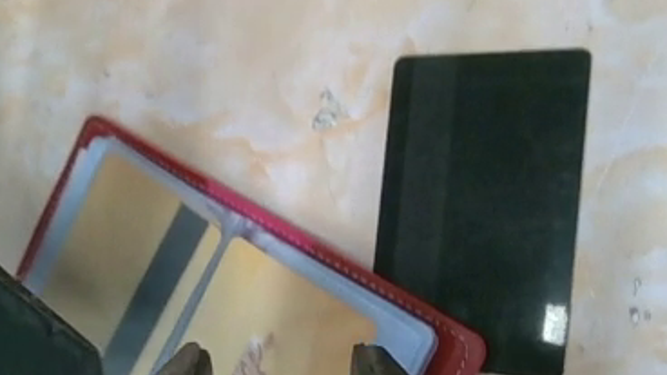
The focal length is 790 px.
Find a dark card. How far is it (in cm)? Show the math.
Pixel: (488, 109)
Endpoints: (469, 326), (491, 55)
Apparent size = √((491 − 469)² + (326 − 55)²) = 272 px
Actual size ≈ 7.3 cm
Depth = focal length × actual size / apparent size = 790 × 7.3 / 272 = 21.2 cm
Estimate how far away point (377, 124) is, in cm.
22.4
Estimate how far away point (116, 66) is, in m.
0.273
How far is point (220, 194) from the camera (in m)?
0.240
